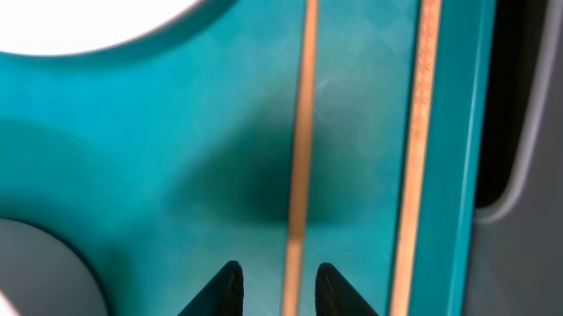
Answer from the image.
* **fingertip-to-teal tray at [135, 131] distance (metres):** 0.088
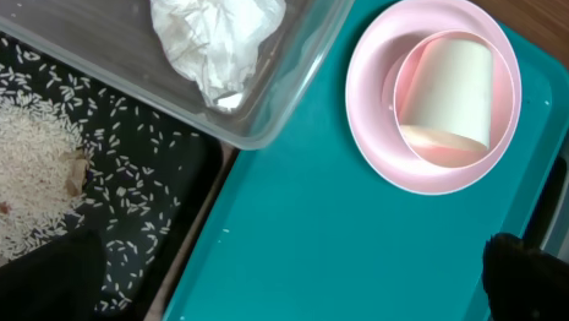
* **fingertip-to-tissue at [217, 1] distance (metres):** 0.242
